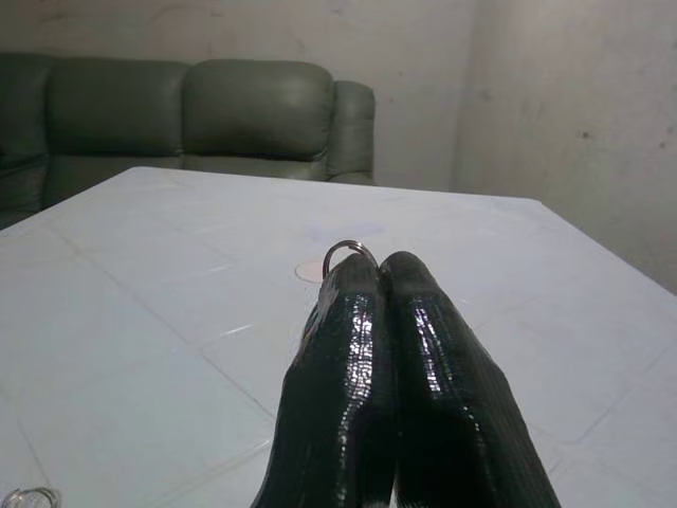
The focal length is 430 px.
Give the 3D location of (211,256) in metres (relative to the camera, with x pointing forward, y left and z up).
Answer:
(0.467, 0.136, -0.009)

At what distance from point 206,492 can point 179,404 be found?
6.8 centimetres

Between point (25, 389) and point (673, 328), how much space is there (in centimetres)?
50.9

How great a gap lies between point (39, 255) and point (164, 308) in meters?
0.184

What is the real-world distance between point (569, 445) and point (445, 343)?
24.1cm

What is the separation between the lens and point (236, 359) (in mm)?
307

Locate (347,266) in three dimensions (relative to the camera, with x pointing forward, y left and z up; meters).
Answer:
(0.091, -0.002, -0.004)

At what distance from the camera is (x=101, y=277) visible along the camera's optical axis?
0.409m

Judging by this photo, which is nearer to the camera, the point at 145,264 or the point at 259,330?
the point at 259,330

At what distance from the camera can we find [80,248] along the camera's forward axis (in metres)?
0.467

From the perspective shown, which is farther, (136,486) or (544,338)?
(544,338)

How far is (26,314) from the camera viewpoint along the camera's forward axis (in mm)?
344

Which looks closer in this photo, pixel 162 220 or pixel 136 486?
pixel 136 486

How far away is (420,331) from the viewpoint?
6.7cm

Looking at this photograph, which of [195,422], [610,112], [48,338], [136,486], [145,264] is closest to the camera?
[136,486]

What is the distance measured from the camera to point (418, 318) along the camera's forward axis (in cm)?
7.0

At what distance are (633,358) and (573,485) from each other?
0.527 feet

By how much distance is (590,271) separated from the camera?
0.496m

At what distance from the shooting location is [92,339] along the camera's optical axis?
0.319m

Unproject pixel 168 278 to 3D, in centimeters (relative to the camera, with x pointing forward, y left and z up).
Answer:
(41.5, 16.1, -3.0)

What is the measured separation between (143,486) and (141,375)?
90 mm

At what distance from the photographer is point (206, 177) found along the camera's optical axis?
0.879 meters

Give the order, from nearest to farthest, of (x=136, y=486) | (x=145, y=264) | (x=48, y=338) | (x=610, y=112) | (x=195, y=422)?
(x=136, y=486)
(x=195, y=422)
(x=48, y=338)
(x=145, y=264)
(x=610, y=112)
